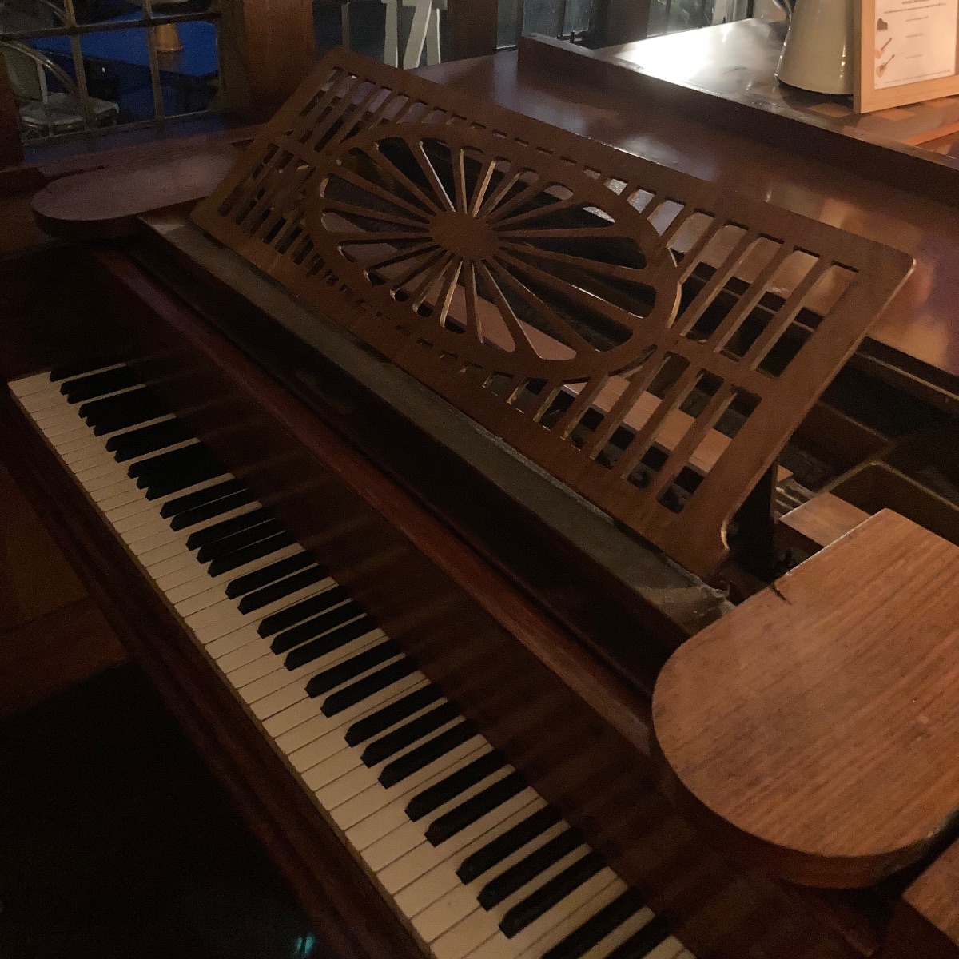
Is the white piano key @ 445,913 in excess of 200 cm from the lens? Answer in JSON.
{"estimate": false}
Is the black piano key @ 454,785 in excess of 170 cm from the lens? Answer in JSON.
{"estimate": false}
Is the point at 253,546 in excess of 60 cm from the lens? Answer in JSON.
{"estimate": true}
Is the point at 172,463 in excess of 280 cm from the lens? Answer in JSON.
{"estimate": false}
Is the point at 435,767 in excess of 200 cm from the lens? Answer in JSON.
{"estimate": false}
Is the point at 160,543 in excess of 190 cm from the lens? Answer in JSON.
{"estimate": false}
